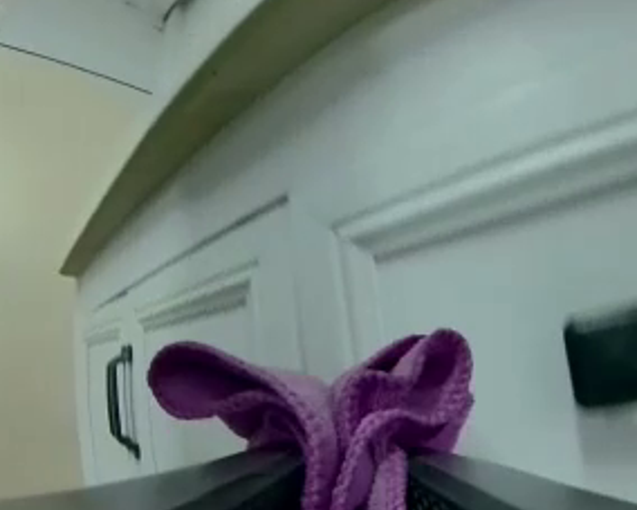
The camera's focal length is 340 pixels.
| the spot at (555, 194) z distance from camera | 4.2 inches. |
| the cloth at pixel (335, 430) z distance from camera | 3.3 inches. |
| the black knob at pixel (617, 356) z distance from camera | 3.0 inches. |
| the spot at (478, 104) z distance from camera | 5.2 inches. |
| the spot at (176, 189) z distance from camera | 12.8 inches. |
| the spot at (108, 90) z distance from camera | 52.5 inches. |
